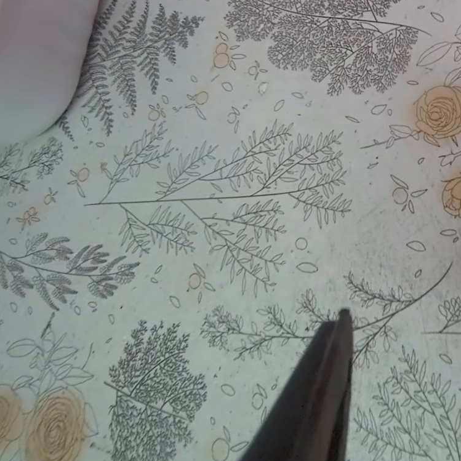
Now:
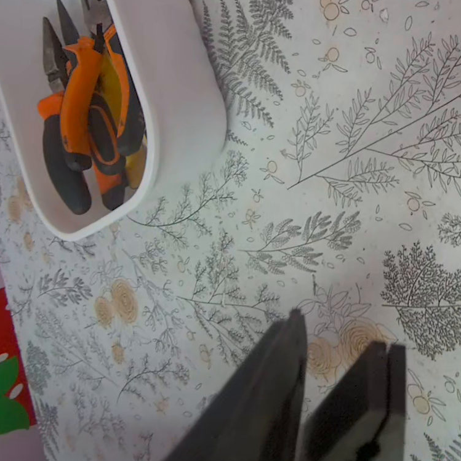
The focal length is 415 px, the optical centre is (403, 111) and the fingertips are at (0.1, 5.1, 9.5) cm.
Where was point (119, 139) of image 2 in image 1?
out of view
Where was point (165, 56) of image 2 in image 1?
[37, 16]
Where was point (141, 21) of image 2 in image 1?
out of view
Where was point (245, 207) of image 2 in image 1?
[30, 203]
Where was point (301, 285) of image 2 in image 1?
[34, 320]
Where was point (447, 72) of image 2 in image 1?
[289, 165]
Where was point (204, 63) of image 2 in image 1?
[80, 43]
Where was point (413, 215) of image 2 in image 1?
[188, 293]
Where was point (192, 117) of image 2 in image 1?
[32, 83]
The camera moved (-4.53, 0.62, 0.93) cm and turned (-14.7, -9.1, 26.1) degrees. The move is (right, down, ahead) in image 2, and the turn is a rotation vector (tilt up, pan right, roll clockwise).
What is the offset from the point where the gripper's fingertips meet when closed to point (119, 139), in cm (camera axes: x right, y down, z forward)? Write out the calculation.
Match in image 1: out of view, so can't triangulate
Estimated depth ≈ 27.8 cm
Right of the camera = (x - centre x) × depth / focal length = (119 - 403) × 27.8 / 415 = -19.0 cm
Down from the camera = (y - centre y) × depth / focal length = (139 - 111) × 27.8 / 415 = 1.9 cm
From the fingertips = (right, down, depth) - fingertips = (-19.0, 1.9, 27.8) - (0.1, 5.1, 9.5) = (-19.1, -3.2, 18.3) cm
Is that point where the fingertips would close? no
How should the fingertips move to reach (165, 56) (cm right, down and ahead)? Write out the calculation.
Match in image 1: (37, 16)
Lens distortion: small
With the camera's turn undone = (37, 16) rotated by (14.7, 9.1, -26.1) degrees = (102, 68)
Shift in x = 102 - 165 = -63 px
Pixels from centre = 102 - 403 = -301 px
Depth = (focal length × move right - pixels from centre × move ahead) / shift = (415 × (-4.53) - (-301) × 0.93) / (-63) = (-1879.95 - (-279.93)) / (-63) = -1600.02 / (-63) = 25.4 cm
Right of the camera ≈ -14.5 cm
Down from the camera ≈ -3.1 cm
From the fingertips = (right, down, depth) - fingertips = (-14.5, -3.1, 25.4) - (0.1, 5.1, 9.5) = (-14.6, -8.2, 15.9) cm
Is that point where the fingertips would close? no
